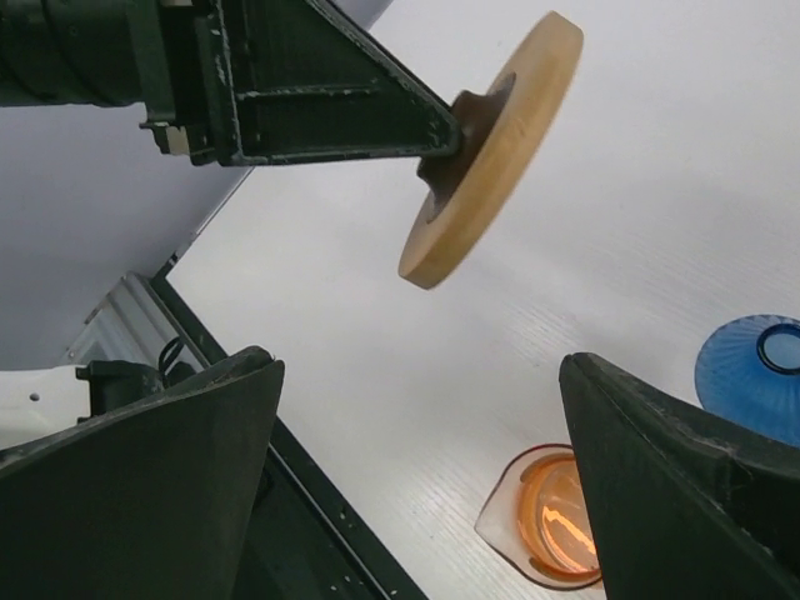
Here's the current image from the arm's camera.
the blue ribbed cone less than 73 cm from the end effector fingertips
True or false? Answer: True
